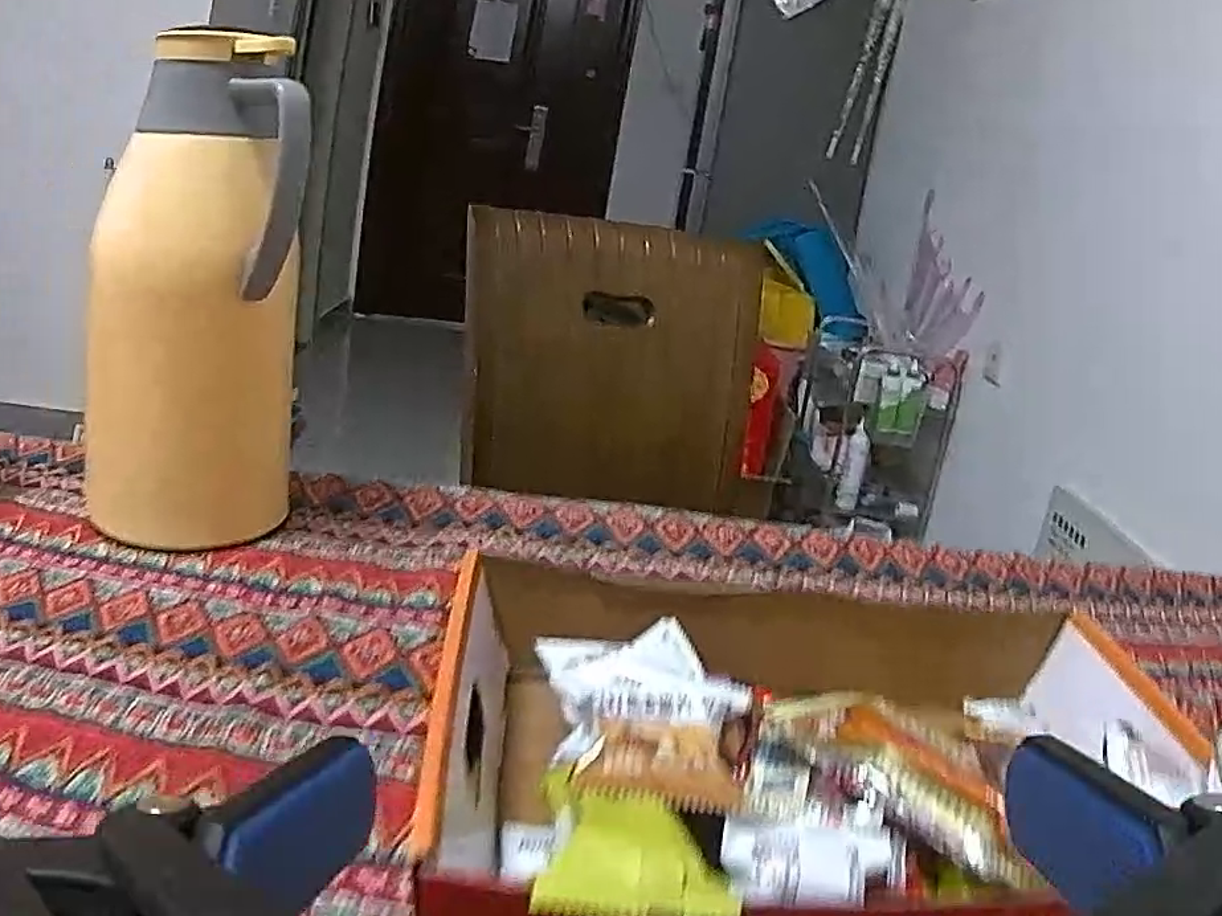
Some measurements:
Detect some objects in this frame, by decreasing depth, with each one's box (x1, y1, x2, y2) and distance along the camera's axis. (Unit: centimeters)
1. cardboard box: [462, 206, 767, 514], 123.0 cm
2. yellow thermos jug: [83, 28, 311, 551], 49.5 cm

